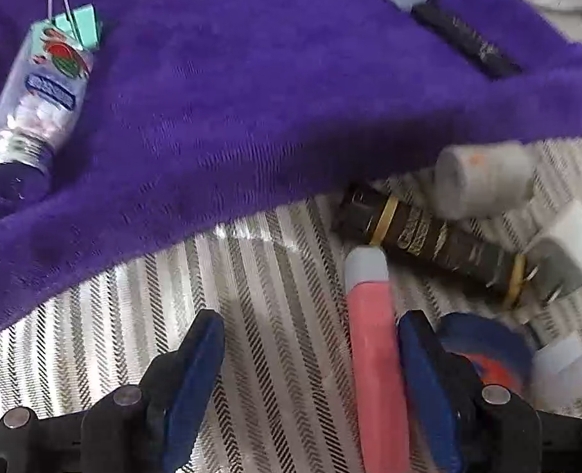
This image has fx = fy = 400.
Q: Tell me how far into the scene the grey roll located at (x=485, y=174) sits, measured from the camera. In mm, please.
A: 127
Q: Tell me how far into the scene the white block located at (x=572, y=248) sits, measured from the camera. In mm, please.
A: 117
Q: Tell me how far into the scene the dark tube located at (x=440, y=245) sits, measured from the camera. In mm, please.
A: 133
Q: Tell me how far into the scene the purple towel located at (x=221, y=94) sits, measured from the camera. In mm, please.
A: 168
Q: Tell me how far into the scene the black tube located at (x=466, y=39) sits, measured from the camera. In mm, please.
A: 182
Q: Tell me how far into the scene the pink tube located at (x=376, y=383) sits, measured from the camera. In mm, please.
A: 107
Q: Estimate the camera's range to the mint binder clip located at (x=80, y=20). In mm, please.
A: 172
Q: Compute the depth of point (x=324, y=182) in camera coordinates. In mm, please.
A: 141
